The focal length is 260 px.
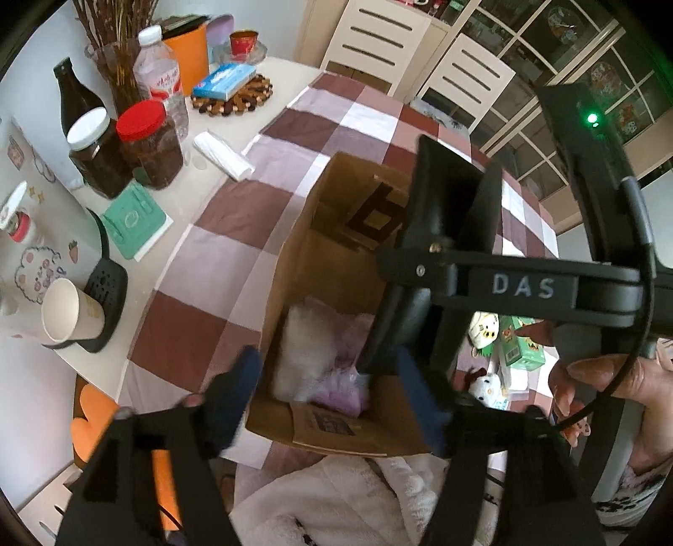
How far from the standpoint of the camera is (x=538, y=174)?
1117mm

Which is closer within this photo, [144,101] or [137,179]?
[144,101]

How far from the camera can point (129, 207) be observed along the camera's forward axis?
0.803ft

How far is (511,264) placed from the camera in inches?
2.98

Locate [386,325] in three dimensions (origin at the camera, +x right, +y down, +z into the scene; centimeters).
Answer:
(3.5, 2.8, 15.6)

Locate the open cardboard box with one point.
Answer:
(295,235)

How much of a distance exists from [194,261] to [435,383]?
271 millimetres

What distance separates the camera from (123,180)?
23.0 centimetres

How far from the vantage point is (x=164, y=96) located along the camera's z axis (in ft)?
0.649

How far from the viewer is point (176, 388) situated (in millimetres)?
223

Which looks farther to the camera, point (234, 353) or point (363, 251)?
point (363, 251)

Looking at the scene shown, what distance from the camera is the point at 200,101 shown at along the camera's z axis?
0.298 metres

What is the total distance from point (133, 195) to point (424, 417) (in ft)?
1.213

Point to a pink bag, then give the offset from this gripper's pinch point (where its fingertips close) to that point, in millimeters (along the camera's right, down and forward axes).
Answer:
[349, 378], offset (19, 59, 104)

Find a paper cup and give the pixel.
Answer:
[67, 311]

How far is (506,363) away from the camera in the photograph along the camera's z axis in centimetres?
30.1

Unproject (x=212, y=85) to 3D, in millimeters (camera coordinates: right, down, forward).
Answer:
(-185, -306, 287)

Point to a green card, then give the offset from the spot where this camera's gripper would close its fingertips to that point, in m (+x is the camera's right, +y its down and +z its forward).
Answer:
[135, 219], offset (-0.241, -0.111, 0.115)

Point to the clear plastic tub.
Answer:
(303, 349)

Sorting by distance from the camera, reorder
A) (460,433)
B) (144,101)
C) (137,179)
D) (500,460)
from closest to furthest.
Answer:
(460,433), (144,101), (137,179), (500,460)

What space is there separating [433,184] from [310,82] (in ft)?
1.393

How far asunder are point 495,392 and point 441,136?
502 millimetres
